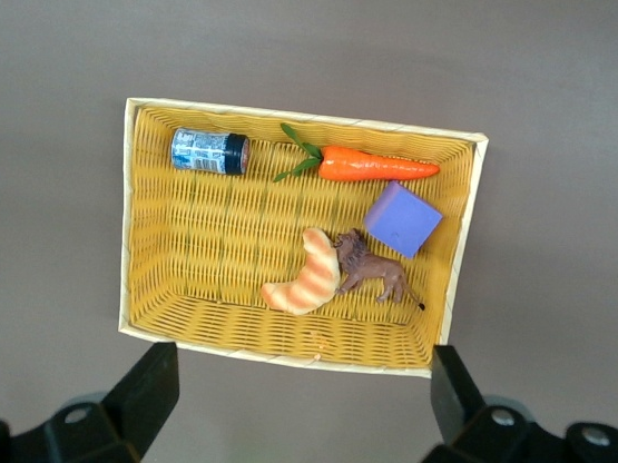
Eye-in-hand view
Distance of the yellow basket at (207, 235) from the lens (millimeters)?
Around 547 mm.
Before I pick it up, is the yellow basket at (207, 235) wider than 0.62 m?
No.
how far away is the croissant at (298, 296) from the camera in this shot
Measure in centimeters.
Around 52.3 cm.
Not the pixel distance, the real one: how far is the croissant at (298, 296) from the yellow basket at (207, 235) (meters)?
Around 0.140 m.
